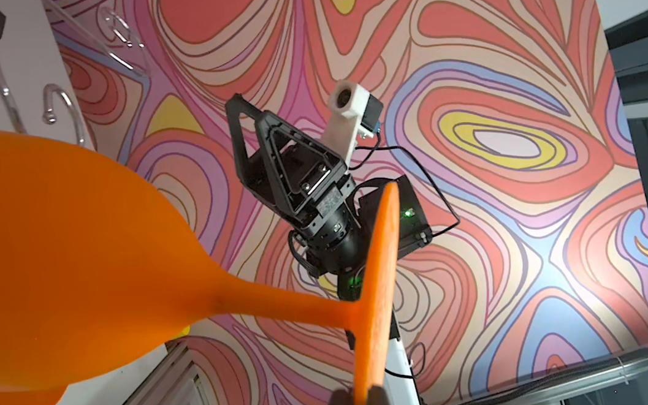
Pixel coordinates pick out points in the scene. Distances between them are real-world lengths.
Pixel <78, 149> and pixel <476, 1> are 75.6 centimetres apart.
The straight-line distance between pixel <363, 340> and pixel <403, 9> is 74.2 centimetres.
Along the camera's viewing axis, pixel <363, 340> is 9.4 centimetres out.
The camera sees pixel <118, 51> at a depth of 80.2 centimetres.
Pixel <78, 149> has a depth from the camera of 12.4 centimetres.
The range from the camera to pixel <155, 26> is 78.7 centimetres.
